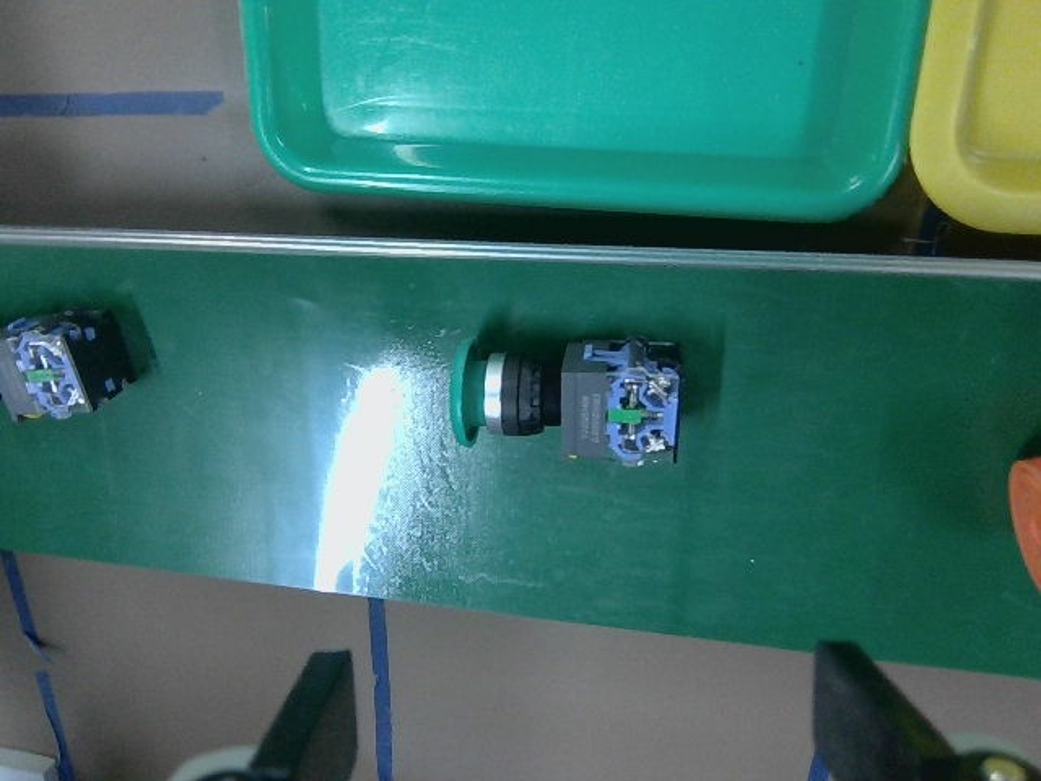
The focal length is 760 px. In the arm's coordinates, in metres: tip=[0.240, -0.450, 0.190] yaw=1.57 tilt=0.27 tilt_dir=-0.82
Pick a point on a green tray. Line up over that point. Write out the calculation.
Green tray: at (677, 106)
Spot straight below the gripper: (619, 470)
Offset right in the image: about 0.015 m
Offset up in the image: about 0.120 m
Image right, in the arm's axes = (cos(yaw), sin(yaw)) = (cos(1.57), sin(1.57)) = (0.001, 1.000)
Image up, in the arm's axes = (-sin(yaw), cos(yaw)) = (-1.000, 0.001)
Move = offset right * image right + offset up * image up = 0.015 * (0.001, 1.000) + 0.120 * (-1.000, 0.001) = (-0.120, 0.015) m
New position = tip + move = (0.240, -0.450) + (-0.120, 0.015) = (0.120, -0.435) m
Distance to move = sqrt((-0.120)^2 + 0.015^2) = 0.121 m
Lined up before the move (within 0.02 m)? 0.121 >= 0.02, so no
